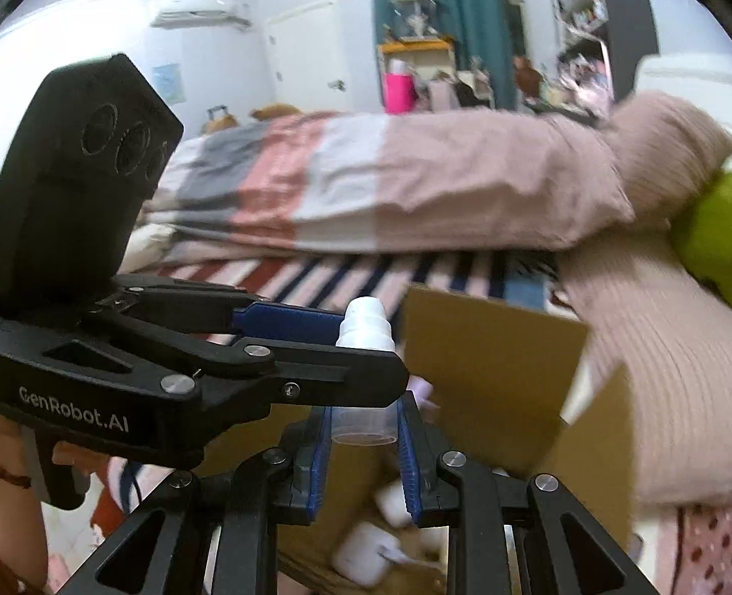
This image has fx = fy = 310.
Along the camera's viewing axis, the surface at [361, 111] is 275.4 cm out.
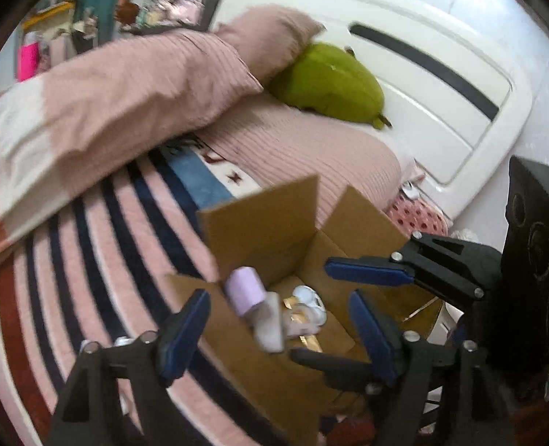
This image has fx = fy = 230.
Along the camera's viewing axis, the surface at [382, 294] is 21.6 cm out.
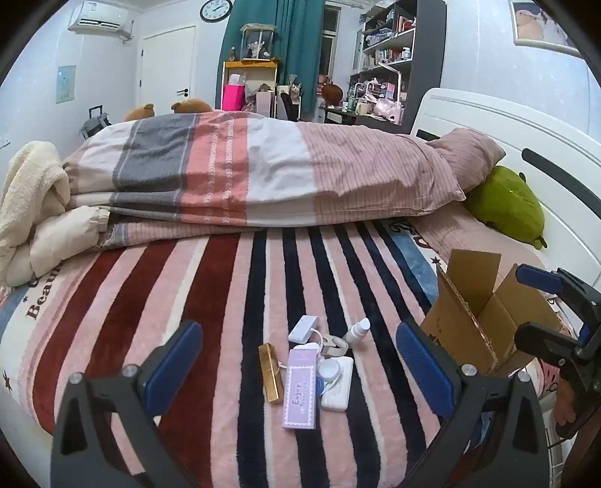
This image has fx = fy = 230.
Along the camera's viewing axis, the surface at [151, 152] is 46.1 cm out.
